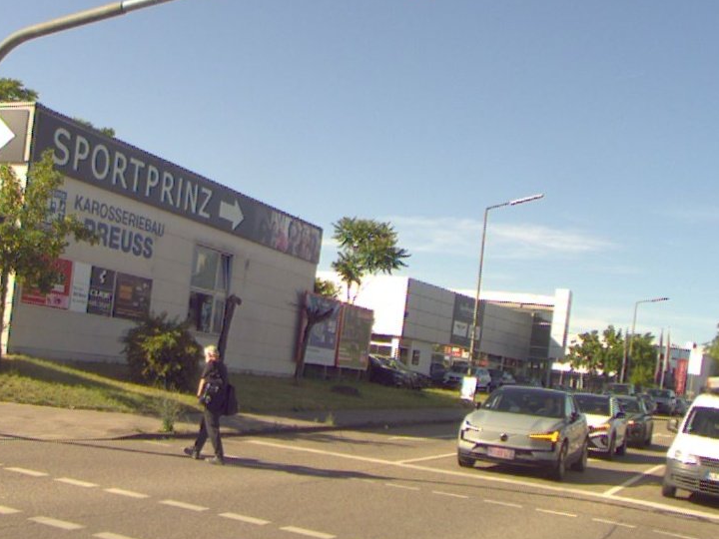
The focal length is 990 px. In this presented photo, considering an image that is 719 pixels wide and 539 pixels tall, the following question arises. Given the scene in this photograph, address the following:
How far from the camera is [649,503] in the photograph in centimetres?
1636

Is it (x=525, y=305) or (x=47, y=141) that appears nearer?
(x=47, y=141)

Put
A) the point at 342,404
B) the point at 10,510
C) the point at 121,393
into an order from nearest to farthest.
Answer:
the point at 10,510, the point at 121,393, the point at 342,404

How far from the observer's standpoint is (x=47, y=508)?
8.53 meters

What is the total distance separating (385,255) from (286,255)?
751cm

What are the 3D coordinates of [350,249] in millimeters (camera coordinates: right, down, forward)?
(-512, -870, 44395)

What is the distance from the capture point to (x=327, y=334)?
1617 inches

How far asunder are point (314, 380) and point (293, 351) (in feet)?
5.27

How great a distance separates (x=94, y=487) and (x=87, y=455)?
2.90 meters

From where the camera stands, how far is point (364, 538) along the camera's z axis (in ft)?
31.2

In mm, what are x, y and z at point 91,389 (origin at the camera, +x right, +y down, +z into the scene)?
(-5863, 2503, 20941)

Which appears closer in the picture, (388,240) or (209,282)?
(209,282)

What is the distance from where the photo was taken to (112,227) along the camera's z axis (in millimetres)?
26809

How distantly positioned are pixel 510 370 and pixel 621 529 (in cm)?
6223

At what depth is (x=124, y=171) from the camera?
27.0m

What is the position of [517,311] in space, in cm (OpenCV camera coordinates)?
(1141, 311, 7673)

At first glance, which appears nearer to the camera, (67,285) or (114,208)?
(67,285)

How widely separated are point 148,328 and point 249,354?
10954mm

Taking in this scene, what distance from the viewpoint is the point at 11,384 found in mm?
19110

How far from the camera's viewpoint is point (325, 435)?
2273 cm

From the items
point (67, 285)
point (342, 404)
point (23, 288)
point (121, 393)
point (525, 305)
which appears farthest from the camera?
point (525, 305)

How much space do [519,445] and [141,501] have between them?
961cm

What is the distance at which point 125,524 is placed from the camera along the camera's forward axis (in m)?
8.40
